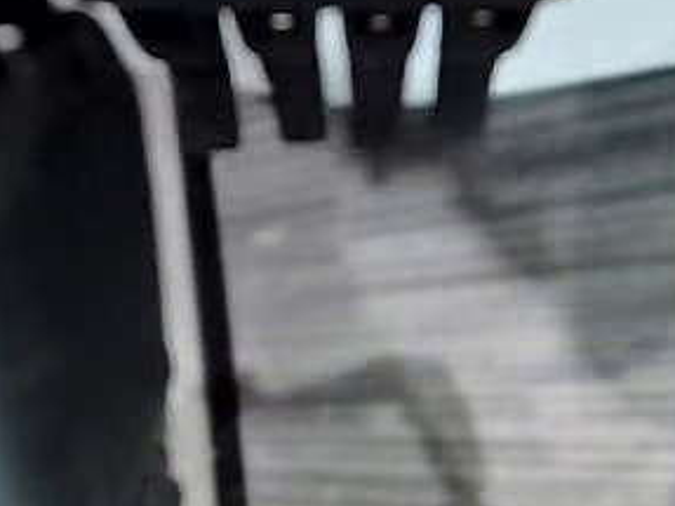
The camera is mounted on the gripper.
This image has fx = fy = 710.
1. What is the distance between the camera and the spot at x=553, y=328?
Around 25.2 inches
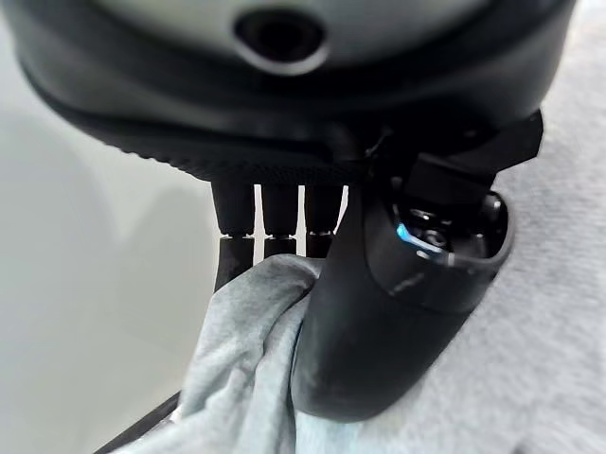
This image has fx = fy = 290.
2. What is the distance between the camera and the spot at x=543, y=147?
Around 4.9 inches
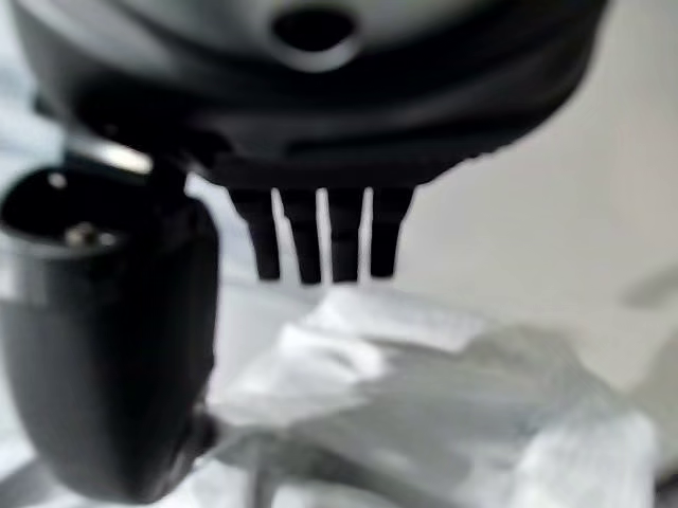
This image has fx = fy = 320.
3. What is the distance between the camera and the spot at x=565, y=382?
Around 8.1 inches
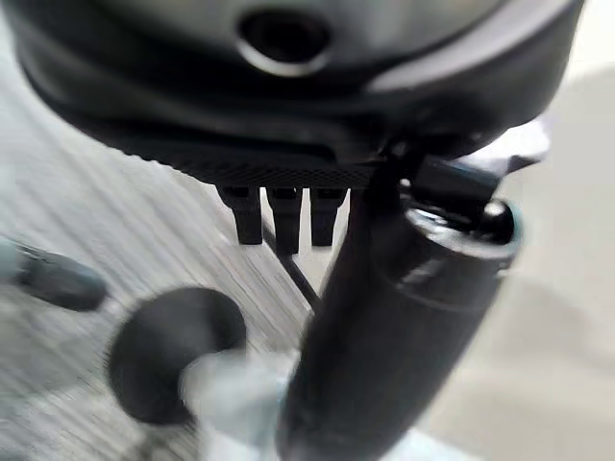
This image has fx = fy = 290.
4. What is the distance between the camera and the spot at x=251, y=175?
Around 3.1 inches
